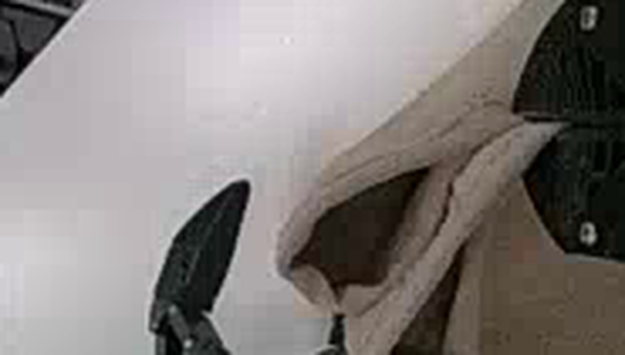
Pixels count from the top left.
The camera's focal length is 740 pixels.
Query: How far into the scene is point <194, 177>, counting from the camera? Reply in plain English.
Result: 549 mm.
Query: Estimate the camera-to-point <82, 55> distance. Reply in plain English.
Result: I'd say 665 mm.
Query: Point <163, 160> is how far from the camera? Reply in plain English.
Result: I'd say 575 mm.
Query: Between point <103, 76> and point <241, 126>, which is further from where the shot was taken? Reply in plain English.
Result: Looks like point <103, 76>.
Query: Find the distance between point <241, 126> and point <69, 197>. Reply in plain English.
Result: 226 mm or so.
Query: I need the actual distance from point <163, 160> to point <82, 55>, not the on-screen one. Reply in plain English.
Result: roughly 165 mm
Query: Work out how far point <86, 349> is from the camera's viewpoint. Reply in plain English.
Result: It's 621 mm away.
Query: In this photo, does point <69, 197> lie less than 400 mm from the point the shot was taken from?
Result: no
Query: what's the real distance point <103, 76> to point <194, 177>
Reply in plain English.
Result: Best guess: 161 mm.
